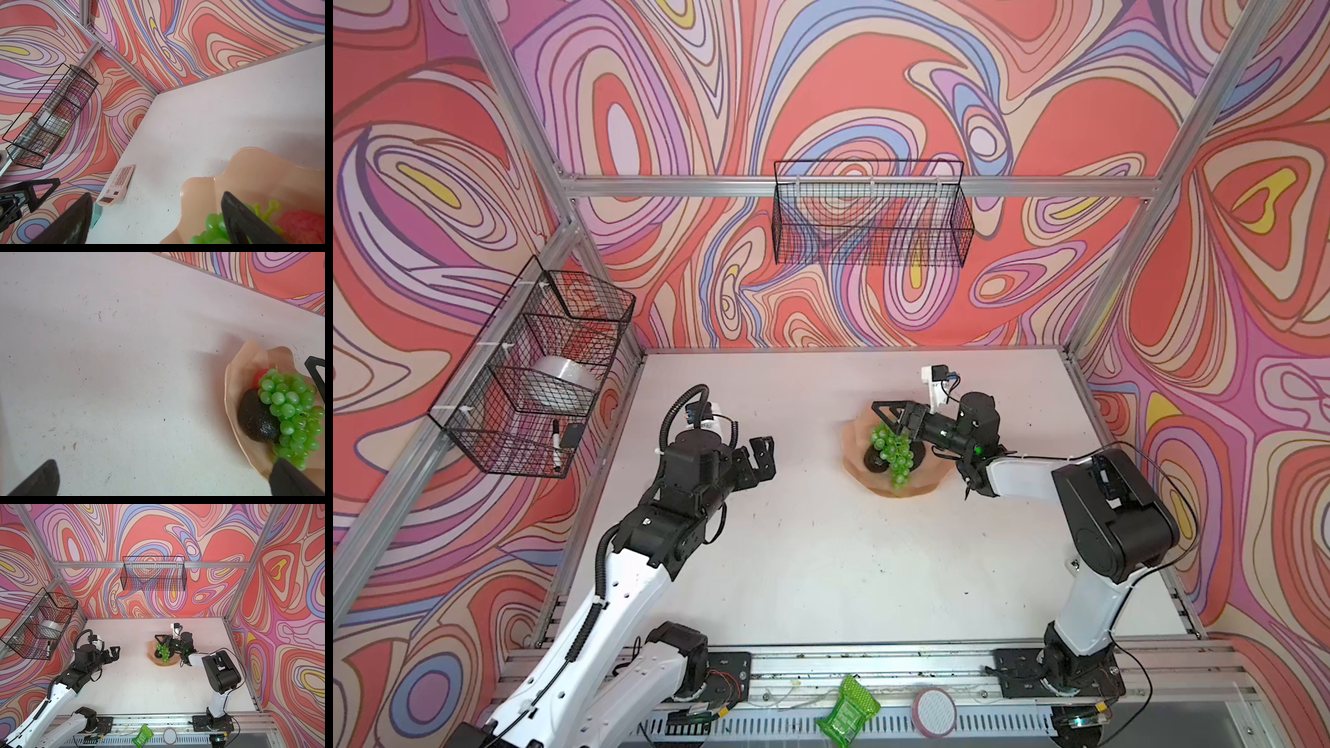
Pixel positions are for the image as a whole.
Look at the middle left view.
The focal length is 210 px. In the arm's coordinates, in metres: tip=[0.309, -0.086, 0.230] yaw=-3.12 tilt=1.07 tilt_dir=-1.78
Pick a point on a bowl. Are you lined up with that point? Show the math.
Bowl: pixel (235, 375)
Where the gripper would land, going straight down: (93, 489)
Error right in the picture ~ 0.221 m
Error up in the picture ~ 0.165 m
Picture right, in the arm's axes = (cos(yaw), sin(yaw)) = (cos(-3.12), sin(-3.12)) = (-1.000, -0.022)
Picture up, in the arm's axes = (-sin(yaw), cos(yaw)) = (0.022, -1.000)
Move = error right * picture right + error up * picture up = 0.221 * (-1.000, -0.022) + 0.165 * (0.022, -1.000) = (-0.217, -0.170) m
New position = tip + move = (0.309, -0.086) + (-0.217, -0.170) = (0.092, -0.256) m
Length of the move = sqrt((-0.217)**2 + (-0.170)**2) = 0.276 m
Lined up (within 0.02 m)? 0.276 >= 0.02, so no
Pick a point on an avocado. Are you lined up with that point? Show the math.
Avocado: pixel (255, 422)
Where the gripper would land, going straight down: (93, 489)
Error right in the picture ~ 0.227 m
Error up in the picture ~ 0.084 m
Picture right, in the arm's axes = (cos(yaw), sin(yaw)) = (cos(-3.12), sin(-3.12)) = (-1.000, -0.022)
Picture up, in the arm's axes = (-sin(yaw), cos(yaw)) = (0.022, -1.000)
Move = error right * picture right + error up * picture up = 0.227 * (-1.000, -0.022) + 0.084 * (0.022, -1.000) = (-0.225, -0.089) m
New position = tip + move = (0.309, -0.086) + (-0.225, -0.089) = (0.084, -0.175) m
Length of the move = sqrt((-0.225)**2 + (-0.089)**2) = 0.242 m
Lined up (within 0.02 m)? 0.242 >= 0.02, so no
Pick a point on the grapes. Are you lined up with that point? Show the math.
Grapes: pixel (289, 414)
Where the gripper would land, going straight down: (93, 489)
Error right in the picture ~ 0.258 m
Error up in the picture ~ 0.086 m
Picture right, in the arm's axes = (cos(yaw), sin(yaw)) = (cos(-3.12), sin(-3.12)) = (-1.000, -0.022)
Picture up, in the arm's axes = (-sin(yaw), cos(yaw)) = (0.022, -1.000)
Move = error right * picture right + error up * picture up = 0.258 * (-1.000, -0.022) + 0.086 * (0.022, -1.000) = (-0.256, -0.092) m
New position = tip + move = (0.309, -0.086) + (-0.256, -0.092) = (0.053, -0.178) m
Length of the move = sqrt((-0.256)**2 + (-0.092)**2) = 0.272 m
Lined up (within 0.02 m)? 0.272 >= 0.02, so no
